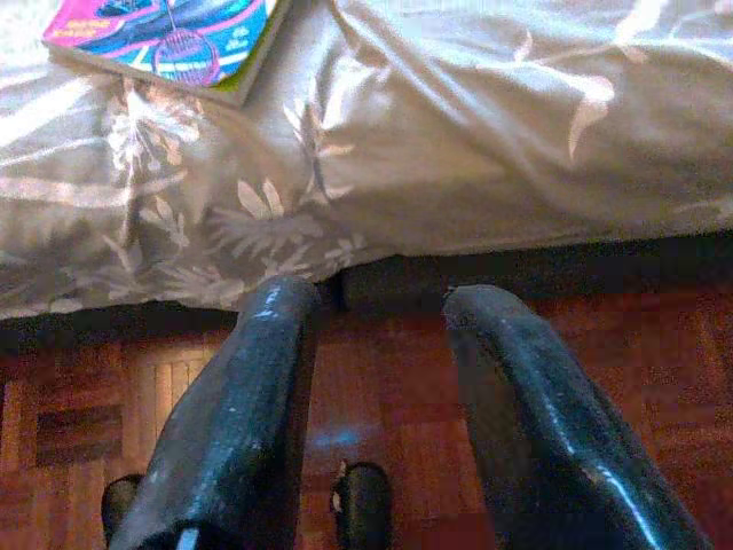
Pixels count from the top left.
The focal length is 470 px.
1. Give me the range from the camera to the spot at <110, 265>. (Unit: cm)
Approx. 37.2 cm
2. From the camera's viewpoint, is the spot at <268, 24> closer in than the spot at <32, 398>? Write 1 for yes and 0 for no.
1
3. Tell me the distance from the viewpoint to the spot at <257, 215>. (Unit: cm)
Approx. 33.3 cm
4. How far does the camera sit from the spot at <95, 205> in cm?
Approx. 31.2 cm
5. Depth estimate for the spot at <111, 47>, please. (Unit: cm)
Approx. 29.1 cm
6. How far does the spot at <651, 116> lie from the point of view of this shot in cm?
Approx. 30.4 cm
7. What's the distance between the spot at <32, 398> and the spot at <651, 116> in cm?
Approx. 89.8 cm
